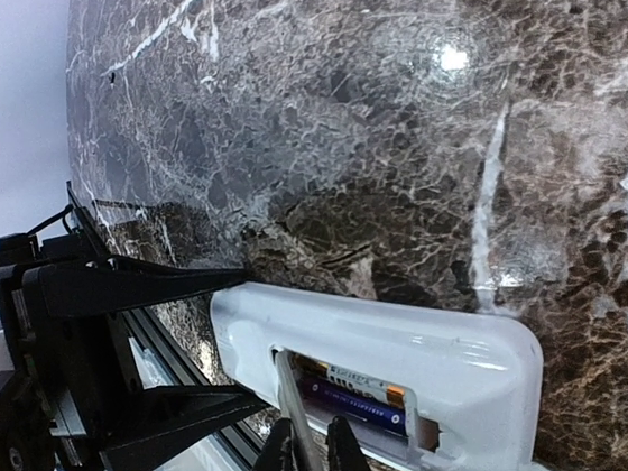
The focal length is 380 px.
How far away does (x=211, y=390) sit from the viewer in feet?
0.542

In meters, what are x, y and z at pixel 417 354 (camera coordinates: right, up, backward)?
(0.023, -0.026, -0.080)

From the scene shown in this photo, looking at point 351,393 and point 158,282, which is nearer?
point 351,393

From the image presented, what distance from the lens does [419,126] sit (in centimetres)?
8.8

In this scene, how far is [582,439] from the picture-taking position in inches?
2.68

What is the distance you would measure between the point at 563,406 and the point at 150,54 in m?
0.253

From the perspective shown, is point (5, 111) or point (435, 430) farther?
point (5, 111)

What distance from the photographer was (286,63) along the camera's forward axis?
0.385ft

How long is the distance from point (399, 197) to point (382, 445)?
0.066m

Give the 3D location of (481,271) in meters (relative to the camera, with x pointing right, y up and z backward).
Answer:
(0.039, -0.008, -0.084)

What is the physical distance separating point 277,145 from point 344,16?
5.0cm

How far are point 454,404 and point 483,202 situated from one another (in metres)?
0.045

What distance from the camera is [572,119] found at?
2.43 inches

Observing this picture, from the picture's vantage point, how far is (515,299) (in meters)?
0.079

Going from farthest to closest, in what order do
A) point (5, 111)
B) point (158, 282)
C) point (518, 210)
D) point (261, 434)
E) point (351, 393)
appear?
1. point (5, 111)
2. point (261, 434)
3. point (158, 282)
4. point (351, 393)
5. point (518, 210)

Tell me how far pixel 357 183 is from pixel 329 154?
0.044 ft

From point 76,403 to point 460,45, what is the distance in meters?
0.169

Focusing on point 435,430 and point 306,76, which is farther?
point 306,76

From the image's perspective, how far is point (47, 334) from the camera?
116mm

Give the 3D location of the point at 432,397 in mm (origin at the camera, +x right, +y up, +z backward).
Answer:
(26, -35, -76)

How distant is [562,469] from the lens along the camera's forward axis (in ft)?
0.236

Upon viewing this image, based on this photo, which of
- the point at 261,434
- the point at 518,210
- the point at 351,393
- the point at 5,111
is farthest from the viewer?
the point at 5,111

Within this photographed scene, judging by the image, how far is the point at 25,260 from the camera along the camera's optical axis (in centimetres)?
35.2
